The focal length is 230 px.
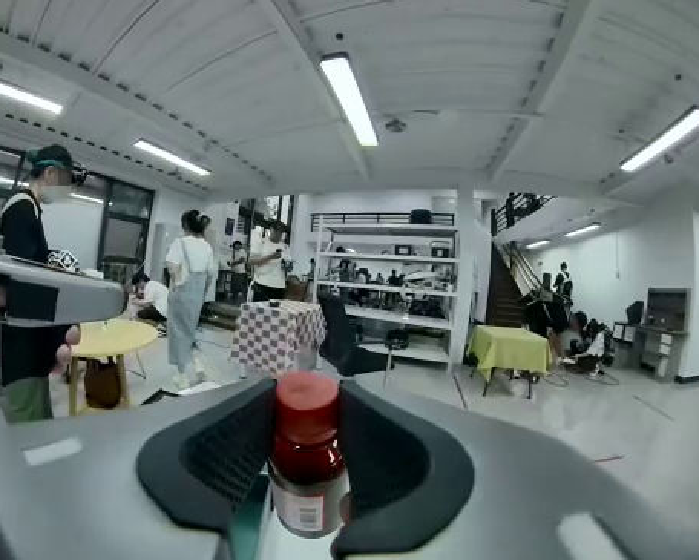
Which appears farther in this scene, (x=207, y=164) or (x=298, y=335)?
(x=207, y=164)

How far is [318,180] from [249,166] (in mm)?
1265

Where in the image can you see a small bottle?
(307, 468)

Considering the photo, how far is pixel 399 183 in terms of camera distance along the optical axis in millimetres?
3643

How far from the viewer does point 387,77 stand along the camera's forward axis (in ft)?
5.54

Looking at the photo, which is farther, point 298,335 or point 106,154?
point 106,154

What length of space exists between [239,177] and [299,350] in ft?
12.35

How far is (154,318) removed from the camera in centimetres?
282.7

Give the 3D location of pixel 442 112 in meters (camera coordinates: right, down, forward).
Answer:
(0.885, -1.479, 1.785)

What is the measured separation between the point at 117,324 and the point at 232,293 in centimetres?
475.3

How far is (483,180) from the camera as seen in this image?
128.22 inches

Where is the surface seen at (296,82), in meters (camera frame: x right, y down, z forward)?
(-0.433, -1.869, 1.730)

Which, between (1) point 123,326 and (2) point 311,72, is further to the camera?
(2) point 311,72

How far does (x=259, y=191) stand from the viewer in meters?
4.32

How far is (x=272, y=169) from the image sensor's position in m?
3.69

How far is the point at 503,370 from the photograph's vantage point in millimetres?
2957

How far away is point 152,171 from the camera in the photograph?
3.29 metres

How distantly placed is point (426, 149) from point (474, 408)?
3110 millimetres
